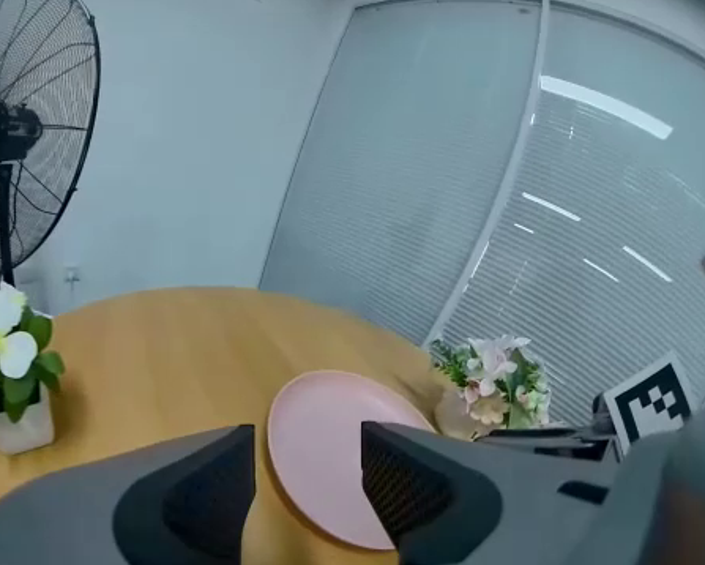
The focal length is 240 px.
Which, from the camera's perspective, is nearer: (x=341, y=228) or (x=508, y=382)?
(x=508, y=382)

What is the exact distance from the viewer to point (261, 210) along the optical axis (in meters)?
1.328

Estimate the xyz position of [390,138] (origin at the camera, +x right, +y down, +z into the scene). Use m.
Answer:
(0.188, -0.659, 1.036)

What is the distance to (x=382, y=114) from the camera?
3.464 ft

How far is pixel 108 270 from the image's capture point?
0.851 meters

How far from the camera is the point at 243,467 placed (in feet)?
0.207

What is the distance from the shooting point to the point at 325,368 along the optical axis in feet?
1.323

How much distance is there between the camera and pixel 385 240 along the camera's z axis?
1044mm

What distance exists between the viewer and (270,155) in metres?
1.231

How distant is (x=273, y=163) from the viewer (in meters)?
1.263

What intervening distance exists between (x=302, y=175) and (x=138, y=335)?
4.148ft

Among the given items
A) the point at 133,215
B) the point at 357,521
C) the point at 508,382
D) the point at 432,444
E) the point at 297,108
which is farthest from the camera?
the point at 297,108

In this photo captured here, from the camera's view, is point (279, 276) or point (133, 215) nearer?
point (133, 215)

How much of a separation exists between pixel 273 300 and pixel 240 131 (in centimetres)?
105.5

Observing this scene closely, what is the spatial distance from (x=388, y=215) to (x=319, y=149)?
599mm

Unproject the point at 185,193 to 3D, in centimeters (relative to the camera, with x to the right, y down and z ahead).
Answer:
(-82.6, -48.4, 100.8)

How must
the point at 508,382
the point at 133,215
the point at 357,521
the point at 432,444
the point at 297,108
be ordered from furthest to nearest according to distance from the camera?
the point at 297,108
the point at 133,215
the point at 508,382
the point at 357,521
the point at 432,444

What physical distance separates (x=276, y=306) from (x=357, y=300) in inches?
23.48

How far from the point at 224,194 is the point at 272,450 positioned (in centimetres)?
131.4

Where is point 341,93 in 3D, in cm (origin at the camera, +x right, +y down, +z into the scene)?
(-2.3, -105.8, 118.0)

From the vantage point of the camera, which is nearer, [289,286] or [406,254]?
[406,254]

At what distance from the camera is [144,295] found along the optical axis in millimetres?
349

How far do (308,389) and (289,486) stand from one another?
14.6cm
